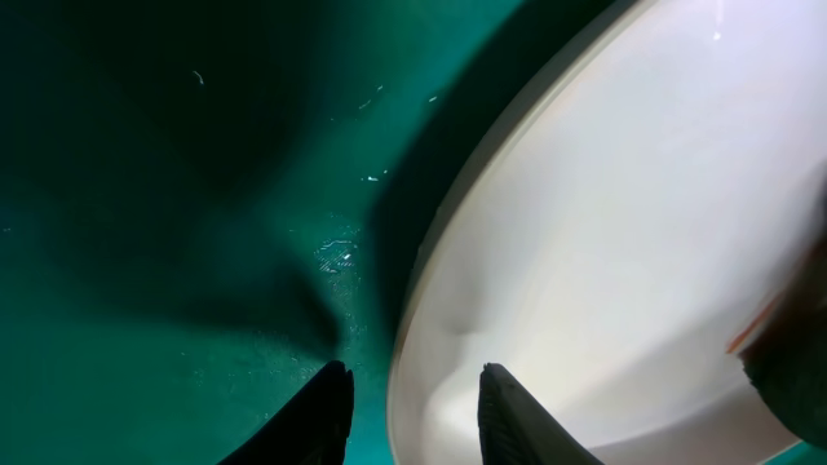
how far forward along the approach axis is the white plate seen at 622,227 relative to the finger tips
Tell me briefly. About 2.2 centimeters.
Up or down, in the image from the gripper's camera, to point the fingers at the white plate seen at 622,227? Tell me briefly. Up, in the camera frame.
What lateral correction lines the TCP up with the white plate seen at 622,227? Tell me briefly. 5.2 centimeters to the right, more or less.
